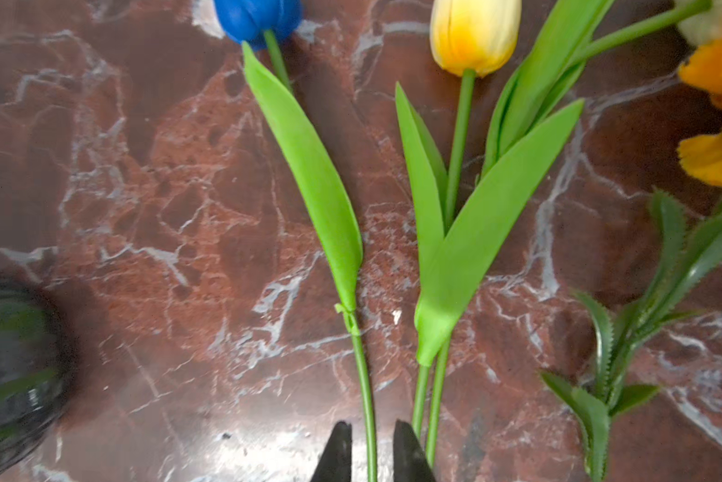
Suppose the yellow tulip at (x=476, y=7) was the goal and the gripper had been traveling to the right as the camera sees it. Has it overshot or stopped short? Stopped short
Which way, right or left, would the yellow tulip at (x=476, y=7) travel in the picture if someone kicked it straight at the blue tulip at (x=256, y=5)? Left
